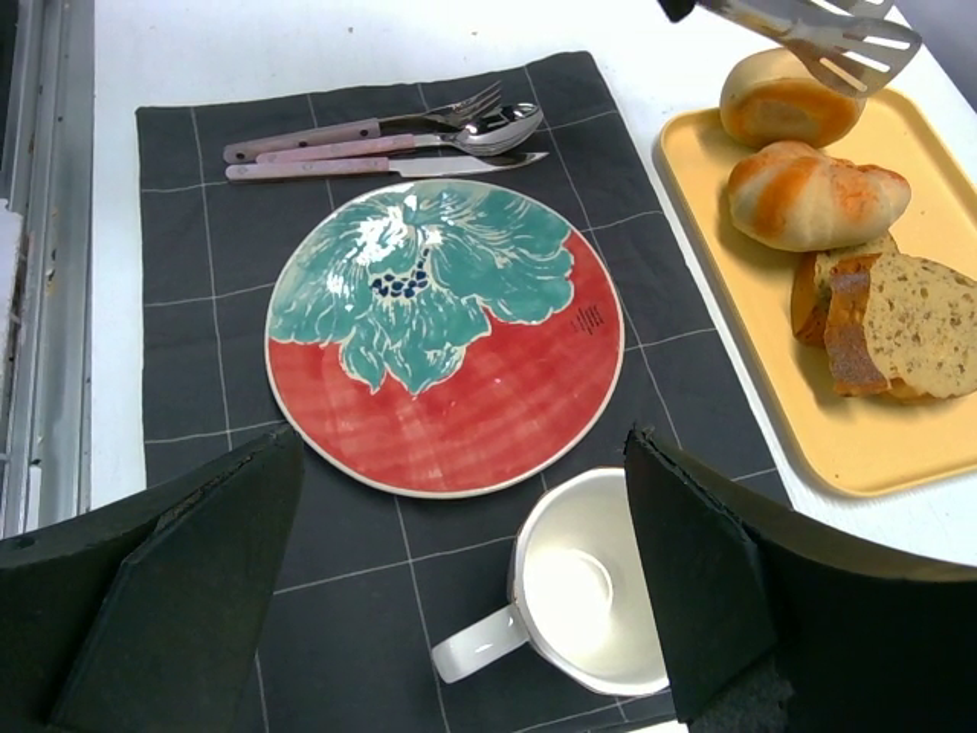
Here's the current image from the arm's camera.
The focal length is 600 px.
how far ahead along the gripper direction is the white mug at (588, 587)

3.1 cm

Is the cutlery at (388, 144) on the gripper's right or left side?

Left

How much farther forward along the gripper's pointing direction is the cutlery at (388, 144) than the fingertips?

32.7 cm

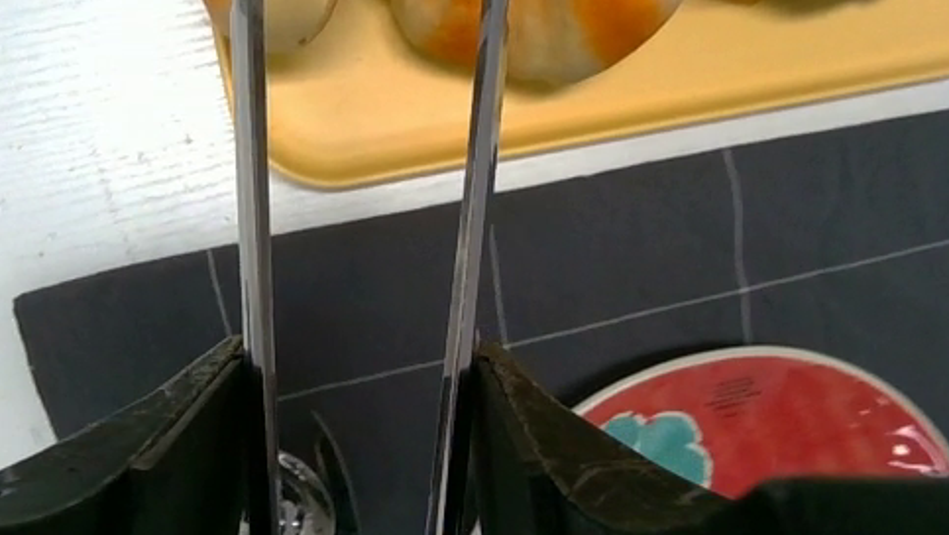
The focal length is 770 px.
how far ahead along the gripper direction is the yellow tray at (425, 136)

13.0 cm

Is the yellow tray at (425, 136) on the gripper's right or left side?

Right

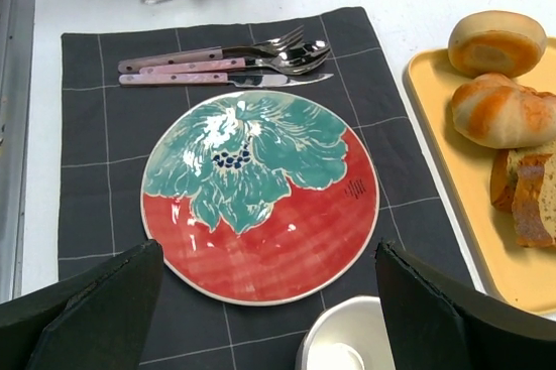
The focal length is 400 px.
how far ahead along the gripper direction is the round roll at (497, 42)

30.3 cm

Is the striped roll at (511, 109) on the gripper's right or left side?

Right

